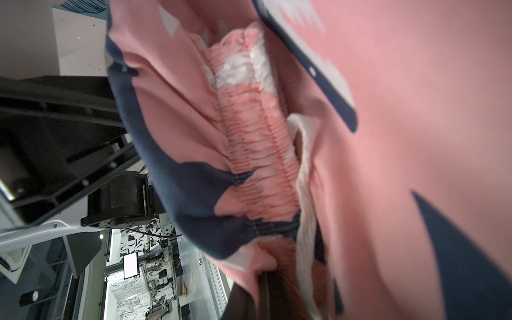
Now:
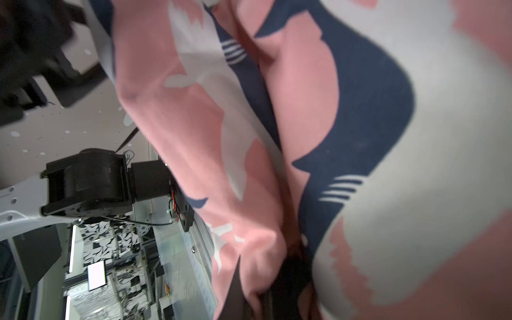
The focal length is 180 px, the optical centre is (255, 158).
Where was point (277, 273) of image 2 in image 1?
moved
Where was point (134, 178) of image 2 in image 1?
[151, 194]
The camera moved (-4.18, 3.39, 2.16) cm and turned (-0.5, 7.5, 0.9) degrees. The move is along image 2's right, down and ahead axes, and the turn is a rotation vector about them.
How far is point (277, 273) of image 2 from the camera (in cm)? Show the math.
Match in image 1: it moved, so can't triangulate
Estimated depth ≈ 7.2 cm
